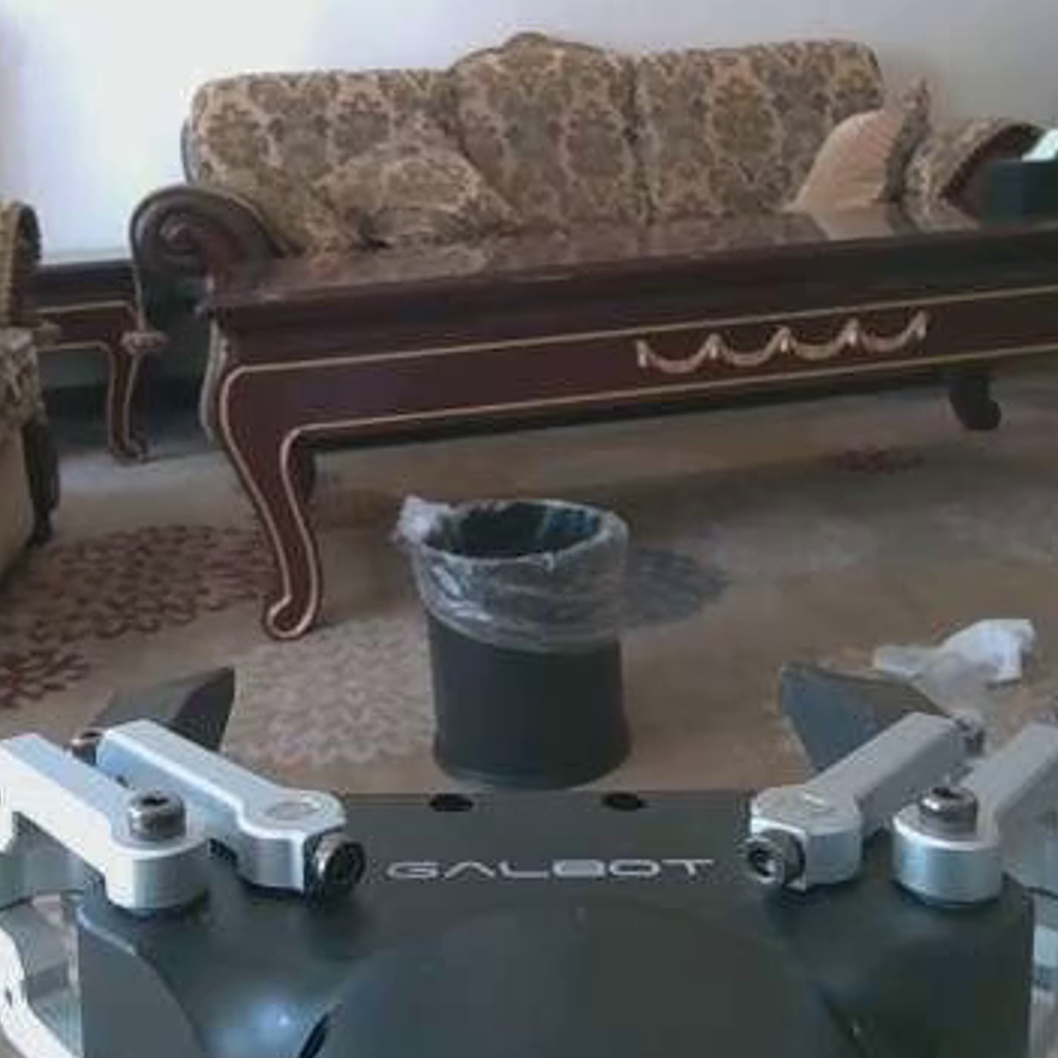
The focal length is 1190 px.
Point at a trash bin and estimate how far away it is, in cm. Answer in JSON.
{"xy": [521, 581], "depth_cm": 121.2}
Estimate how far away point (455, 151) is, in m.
3.32
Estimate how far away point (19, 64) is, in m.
3.48
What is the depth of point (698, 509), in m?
2.21
